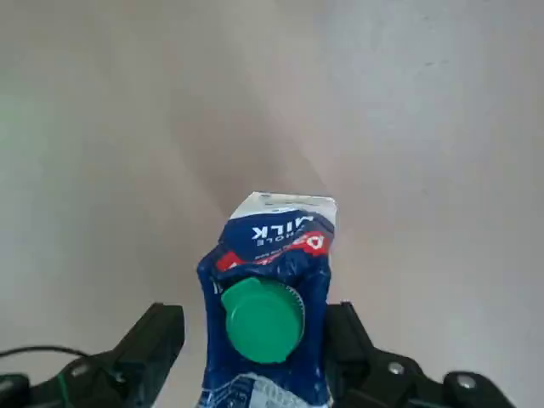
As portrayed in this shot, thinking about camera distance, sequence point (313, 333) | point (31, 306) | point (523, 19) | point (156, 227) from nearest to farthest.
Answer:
point (313, 333) < point (523, 19) < point (156, 227) < point (31, 306)

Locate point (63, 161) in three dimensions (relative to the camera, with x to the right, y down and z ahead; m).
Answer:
(-0.211, -0.046, 0.325)

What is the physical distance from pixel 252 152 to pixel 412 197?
150mm

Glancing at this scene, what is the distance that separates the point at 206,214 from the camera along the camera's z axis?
12.68 inches

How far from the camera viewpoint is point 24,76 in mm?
307

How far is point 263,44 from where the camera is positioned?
0.908 ft

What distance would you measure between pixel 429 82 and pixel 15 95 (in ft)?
1.243

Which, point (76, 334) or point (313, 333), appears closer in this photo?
point (313, 333)

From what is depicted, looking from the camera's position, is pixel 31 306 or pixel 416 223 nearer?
pixel 416 223

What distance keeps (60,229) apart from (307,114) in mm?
282

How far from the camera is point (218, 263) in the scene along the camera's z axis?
0.485ft

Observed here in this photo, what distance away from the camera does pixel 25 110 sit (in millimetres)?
316

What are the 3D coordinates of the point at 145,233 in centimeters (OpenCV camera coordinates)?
(-13.1, 2.6, 33.5)

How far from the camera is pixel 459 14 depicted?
0.255m

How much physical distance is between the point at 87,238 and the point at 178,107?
0.171 m

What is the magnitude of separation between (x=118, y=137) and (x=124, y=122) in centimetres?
1.5

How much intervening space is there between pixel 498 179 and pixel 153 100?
1.031ft

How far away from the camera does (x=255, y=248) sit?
6.31 inches

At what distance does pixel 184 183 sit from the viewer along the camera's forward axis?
316 mm

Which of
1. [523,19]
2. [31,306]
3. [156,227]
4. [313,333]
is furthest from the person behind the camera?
[31,306]

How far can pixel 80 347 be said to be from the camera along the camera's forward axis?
0.383 metres

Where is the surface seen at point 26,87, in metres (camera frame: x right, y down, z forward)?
(-0.235, -0.114, 0.309)

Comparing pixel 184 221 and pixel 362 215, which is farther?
pixel 184 221
